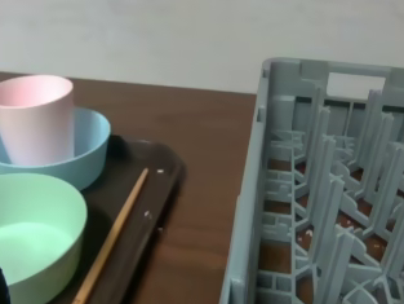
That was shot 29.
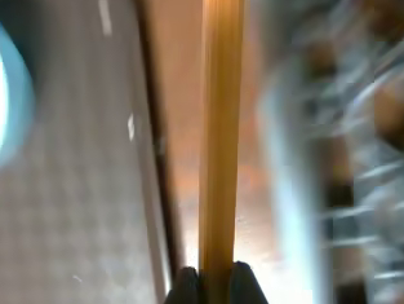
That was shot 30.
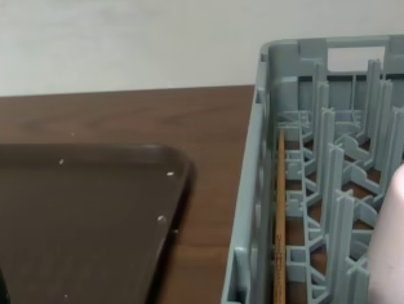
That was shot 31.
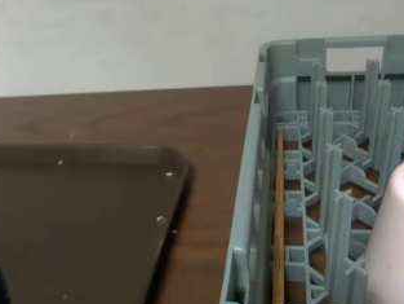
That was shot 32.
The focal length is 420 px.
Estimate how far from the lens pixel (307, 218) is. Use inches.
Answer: 13.4in
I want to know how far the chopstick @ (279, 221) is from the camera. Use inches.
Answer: 13.1in
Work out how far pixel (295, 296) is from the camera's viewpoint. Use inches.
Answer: 11.1in
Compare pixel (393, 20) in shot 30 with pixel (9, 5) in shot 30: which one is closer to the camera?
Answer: Pixel (393, 20) in shot 30
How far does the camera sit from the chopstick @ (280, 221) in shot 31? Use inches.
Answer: 13.0in
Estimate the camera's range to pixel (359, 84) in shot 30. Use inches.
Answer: 8.5in
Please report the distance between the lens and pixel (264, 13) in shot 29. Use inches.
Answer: 21.7in
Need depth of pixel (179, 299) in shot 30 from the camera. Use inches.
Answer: 3.0in
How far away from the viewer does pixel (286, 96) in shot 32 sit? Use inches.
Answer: 19.0in
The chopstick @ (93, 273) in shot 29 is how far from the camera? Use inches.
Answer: 12.0in
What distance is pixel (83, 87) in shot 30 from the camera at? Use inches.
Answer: 10.1in
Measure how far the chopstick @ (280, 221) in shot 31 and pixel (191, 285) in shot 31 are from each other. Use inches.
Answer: 3.3in
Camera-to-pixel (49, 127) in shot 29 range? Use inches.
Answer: 14.5in
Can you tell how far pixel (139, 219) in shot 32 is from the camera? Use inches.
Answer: 15.0in
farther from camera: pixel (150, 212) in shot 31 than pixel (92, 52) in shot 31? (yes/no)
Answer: No
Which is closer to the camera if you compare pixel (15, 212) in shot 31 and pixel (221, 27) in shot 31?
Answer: Pixel (15, 212) in shot 31
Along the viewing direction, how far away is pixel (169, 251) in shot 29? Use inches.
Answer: 13.2in
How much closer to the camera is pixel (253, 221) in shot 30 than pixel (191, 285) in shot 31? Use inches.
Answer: 2.7in
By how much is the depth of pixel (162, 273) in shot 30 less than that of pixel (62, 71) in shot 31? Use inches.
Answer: 15.3in
